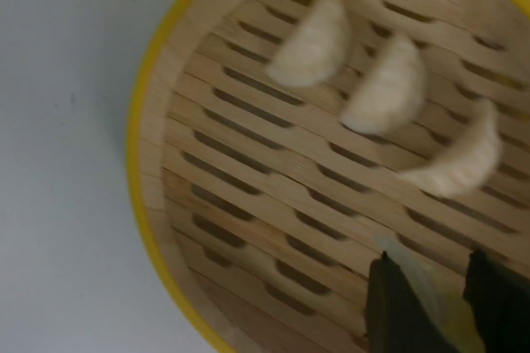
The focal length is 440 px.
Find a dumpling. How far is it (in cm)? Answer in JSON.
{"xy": [310, 57], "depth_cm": 23.5}
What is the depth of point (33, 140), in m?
0.327
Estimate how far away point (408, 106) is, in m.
0.226
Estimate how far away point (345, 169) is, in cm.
24.3
